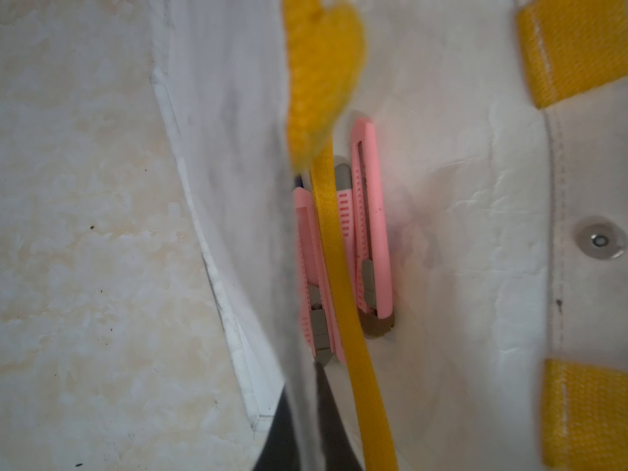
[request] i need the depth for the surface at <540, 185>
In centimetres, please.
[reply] About 11.7 centimetres.
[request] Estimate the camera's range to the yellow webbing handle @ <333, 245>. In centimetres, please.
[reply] About 17.2 centimetres.
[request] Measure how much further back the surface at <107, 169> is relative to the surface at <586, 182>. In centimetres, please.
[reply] About 15.9 centimetres.
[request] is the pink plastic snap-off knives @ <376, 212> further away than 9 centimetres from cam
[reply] Yes.
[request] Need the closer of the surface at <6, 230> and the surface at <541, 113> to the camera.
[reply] The surface at <541, 113>.
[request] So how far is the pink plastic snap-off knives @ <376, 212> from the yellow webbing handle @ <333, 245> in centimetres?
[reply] About 3.5 centimetres.
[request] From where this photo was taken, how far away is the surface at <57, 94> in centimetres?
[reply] About 26.4 centimetres.
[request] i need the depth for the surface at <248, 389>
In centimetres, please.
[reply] About 27.0 centimetres.
